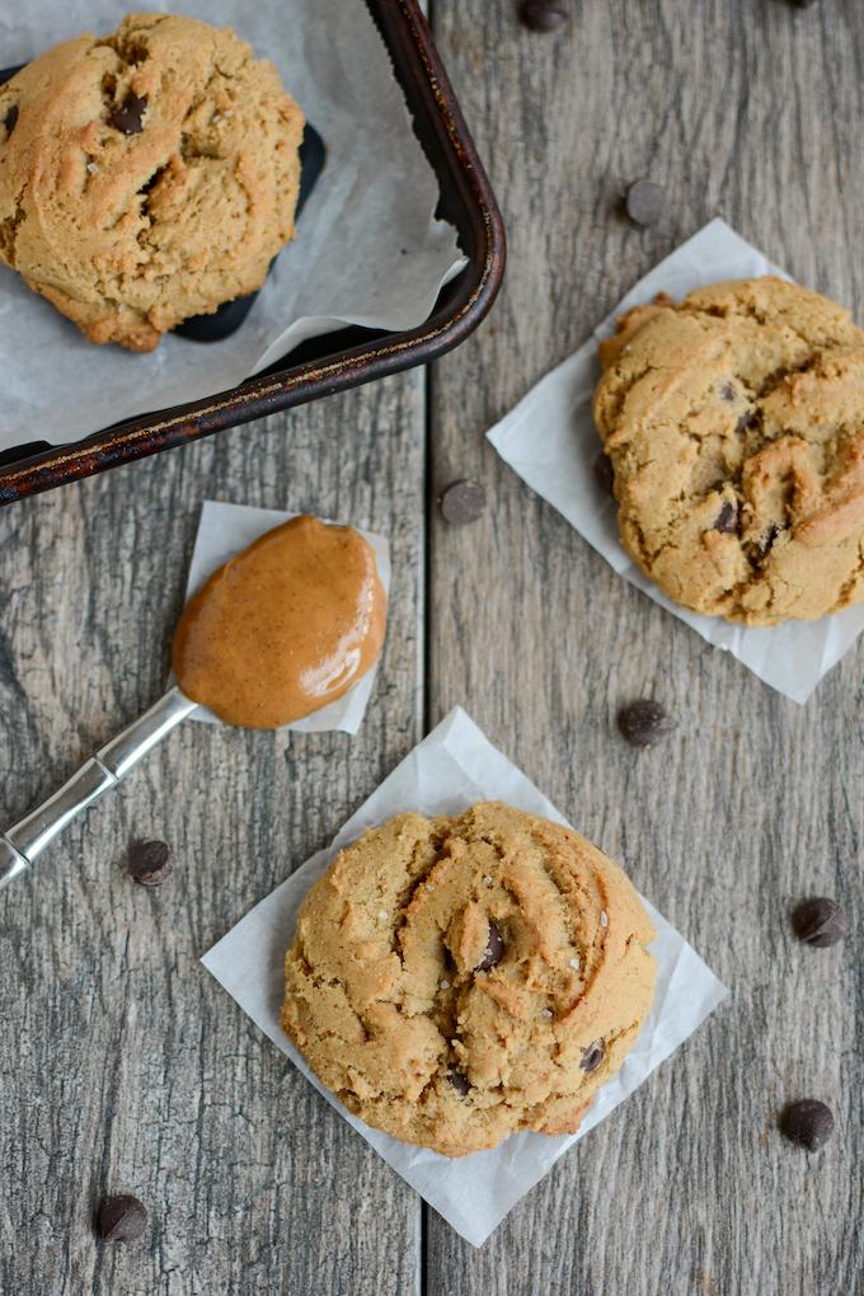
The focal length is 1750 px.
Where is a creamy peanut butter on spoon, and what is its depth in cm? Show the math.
Pixel: (282, 625)
Endpoints: (195, 700), (371, 549)
Size in pixels = √((371 - 195)² + (700 - 549)²) = 232 px
Physical size ≈ 5.0 cm
Distance = focal length × physical size / size in pixels = 1750 × 5.0 / 232 = 37.7 cm
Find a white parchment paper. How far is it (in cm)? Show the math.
Pixel: (521, 1154)
Endpoints: (361, 807), (587, 1188)
Size in pixels = √((587 - 361)² + (1188 - 807)²) = 443 px
Physical size ≈ 9.6 cm
Distance = focal length × physical size / size in pixels = 1750 × 9.6 / 443 = 37.9 cm
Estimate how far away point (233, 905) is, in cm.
37.8
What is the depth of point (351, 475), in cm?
39.1
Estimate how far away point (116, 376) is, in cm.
37.4
